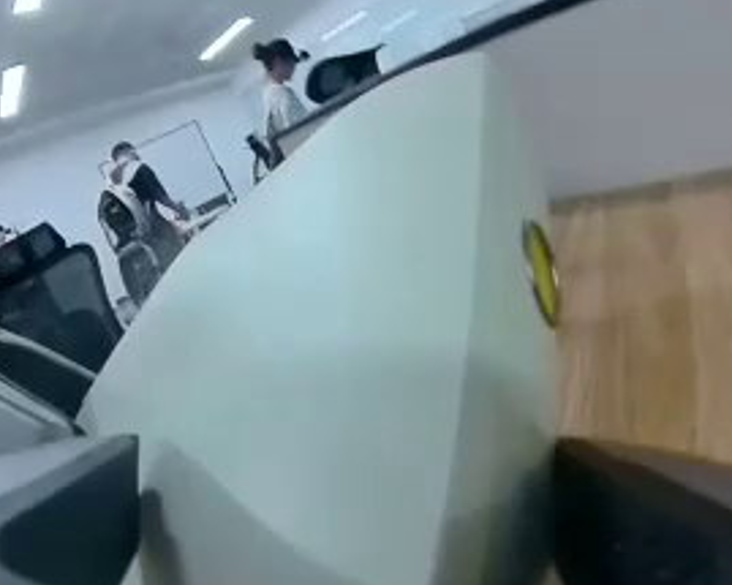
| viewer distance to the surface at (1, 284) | 127.3cm |
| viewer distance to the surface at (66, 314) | 142.4cm |
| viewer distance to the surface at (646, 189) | 44.5cm |
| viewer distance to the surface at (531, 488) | 8.0cm |
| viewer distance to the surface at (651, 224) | 37.9cm |
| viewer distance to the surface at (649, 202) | 41.6cm |
